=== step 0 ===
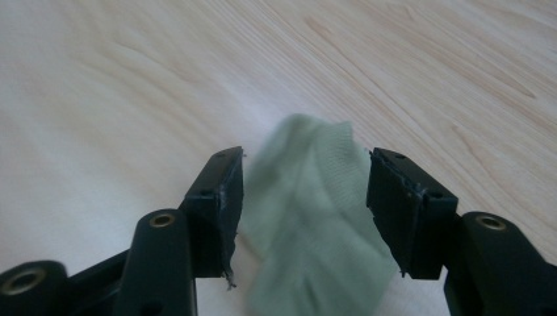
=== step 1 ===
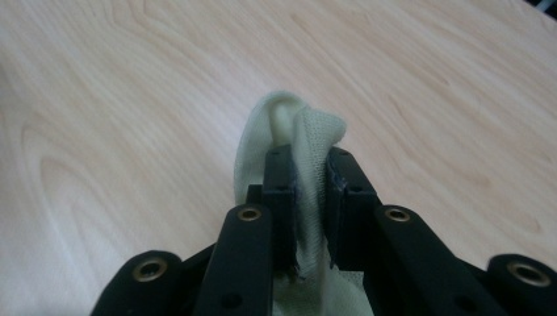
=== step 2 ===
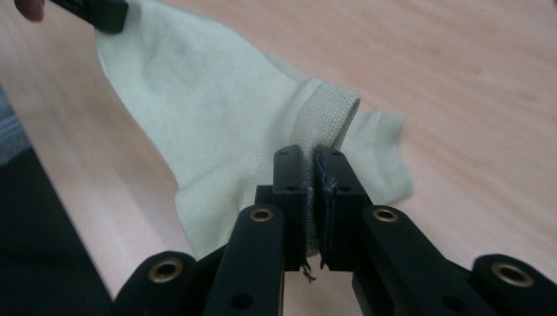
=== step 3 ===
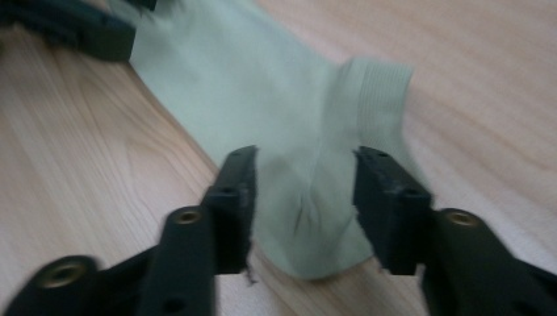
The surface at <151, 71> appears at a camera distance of 163 millimeters.
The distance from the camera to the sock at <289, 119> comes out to 135 millimeters.
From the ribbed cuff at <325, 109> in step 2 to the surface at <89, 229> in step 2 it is 203 millimeters.
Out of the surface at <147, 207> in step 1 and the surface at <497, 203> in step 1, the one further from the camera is the surface at <497, 203> in step 1.
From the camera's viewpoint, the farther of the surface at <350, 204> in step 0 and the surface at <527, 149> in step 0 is the surface at <527, 149> in step 0.
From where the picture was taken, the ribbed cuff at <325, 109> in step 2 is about 99 millimeters away.
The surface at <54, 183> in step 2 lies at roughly 231 millimeters from the camera.
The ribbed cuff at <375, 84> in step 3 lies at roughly 118 millimeters from the camera.
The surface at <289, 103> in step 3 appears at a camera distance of 137 millimeters.
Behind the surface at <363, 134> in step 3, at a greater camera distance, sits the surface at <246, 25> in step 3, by 57 millimeters.
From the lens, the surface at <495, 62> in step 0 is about 190 millimeters away.
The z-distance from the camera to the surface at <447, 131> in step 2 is 238 millimeters.
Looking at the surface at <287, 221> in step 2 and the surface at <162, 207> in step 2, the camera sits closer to the surface at <287, 221> in step 2.
